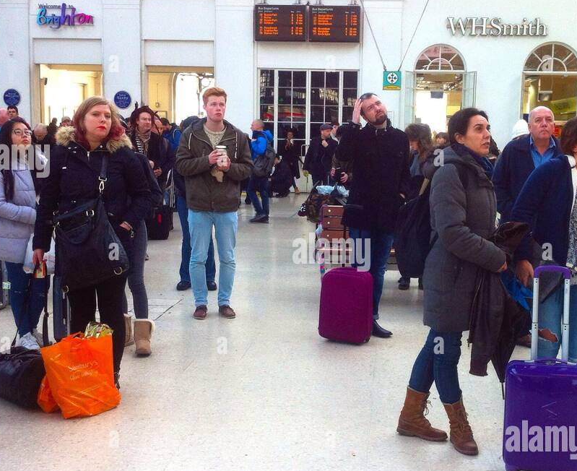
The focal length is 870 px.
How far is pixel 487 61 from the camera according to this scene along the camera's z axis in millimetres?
22007

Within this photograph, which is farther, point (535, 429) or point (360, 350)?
point (360, 350)

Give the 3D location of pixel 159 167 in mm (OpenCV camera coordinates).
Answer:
(-1512, -791, 10455)

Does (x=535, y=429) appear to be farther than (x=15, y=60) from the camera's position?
No

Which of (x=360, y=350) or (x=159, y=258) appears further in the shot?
(x=159, y=258)

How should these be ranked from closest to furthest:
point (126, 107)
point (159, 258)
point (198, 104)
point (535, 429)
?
point (535, 429), point (159, 258), point (126, 107), point (198, 104)

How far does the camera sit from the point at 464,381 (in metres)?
6.06

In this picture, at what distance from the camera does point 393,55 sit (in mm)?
22305

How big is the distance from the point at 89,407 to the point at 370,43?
18371 millimetres

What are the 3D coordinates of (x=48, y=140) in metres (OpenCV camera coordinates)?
(-2.76, -1.08, 10.26)

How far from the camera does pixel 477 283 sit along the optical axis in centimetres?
434

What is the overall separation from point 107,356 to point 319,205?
386 inches

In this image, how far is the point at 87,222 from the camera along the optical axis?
17.6 ft

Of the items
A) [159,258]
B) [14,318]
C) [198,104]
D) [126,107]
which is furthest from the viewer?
[198,104]

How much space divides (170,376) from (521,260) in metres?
2.70

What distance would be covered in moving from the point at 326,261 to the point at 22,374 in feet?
14.3

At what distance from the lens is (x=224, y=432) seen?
4940 millimetres

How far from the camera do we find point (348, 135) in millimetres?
7334

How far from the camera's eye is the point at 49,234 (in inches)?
217

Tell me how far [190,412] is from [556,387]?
7.49ft

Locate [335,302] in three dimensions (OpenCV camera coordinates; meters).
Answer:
(0.38, 0.54, 7.07)

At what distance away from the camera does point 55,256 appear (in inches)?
219

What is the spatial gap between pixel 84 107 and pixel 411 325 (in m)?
3.68
